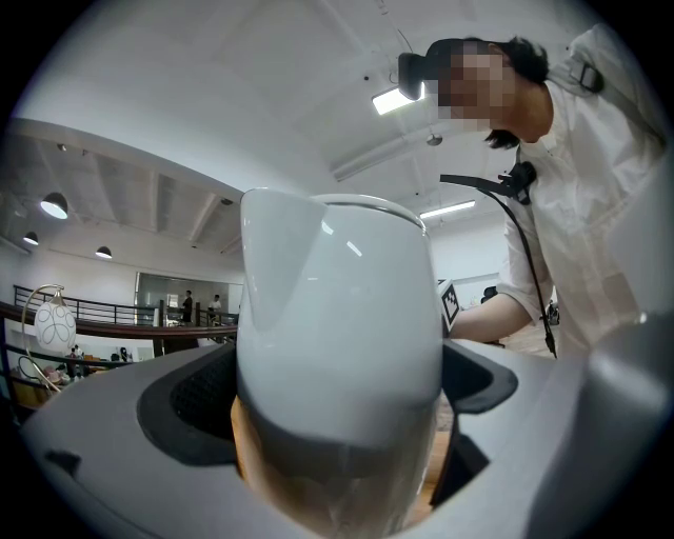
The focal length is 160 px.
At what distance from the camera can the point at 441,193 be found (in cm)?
305.9

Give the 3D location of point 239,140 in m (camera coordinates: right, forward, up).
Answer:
(-1.031, 1.225, 1.347)

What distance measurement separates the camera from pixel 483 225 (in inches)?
132.99

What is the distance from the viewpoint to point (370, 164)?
241.0 cm

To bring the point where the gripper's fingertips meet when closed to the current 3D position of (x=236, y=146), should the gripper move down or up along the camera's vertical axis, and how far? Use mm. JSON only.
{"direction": "up", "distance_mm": 1286}

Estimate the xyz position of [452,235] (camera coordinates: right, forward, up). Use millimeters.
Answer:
(3173, 3848, 959)

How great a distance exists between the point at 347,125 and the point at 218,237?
5.205 metres

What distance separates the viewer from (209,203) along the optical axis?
3072 millimetres

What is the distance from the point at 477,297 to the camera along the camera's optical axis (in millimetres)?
3512

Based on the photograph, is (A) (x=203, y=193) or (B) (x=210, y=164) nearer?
(B) (x=210, y=164)

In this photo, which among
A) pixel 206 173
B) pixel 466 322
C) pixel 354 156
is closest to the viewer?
pixel 466 322

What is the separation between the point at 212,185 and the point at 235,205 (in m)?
2.924

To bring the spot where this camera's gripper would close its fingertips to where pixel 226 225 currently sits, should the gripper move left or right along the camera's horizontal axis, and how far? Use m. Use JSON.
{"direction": "left", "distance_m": 3.361}

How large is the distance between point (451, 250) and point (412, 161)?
8.881ft

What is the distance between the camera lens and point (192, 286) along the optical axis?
169.85 inches

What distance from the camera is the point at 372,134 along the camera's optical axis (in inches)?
79.82

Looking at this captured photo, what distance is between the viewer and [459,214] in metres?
3.399

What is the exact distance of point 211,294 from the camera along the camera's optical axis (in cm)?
486.7

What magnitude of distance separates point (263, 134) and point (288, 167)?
1.734 feet

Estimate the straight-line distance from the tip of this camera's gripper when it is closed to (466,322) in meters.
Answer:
0.260

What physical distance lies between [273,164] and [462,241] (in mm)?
4700

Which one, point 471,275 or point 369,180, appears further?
point 471,275

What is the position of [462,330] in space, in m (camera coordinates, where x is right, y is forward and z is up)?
(0.226, 0.236, -0.110)

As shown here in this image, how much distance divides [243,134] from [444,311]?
221.4 cm

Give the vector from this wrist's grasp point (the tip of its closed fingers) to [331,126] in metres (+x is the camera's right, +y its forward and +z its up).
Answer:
(-0.120, 1.809, 2.205)

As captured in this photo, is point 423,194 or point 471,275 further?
point 471,275

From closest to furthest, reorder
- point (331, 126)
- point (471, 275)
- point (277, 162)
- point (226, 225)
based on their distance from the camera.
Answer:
point (277, 162) < point (331, 126) < point (471, 275) < point (226, 225)
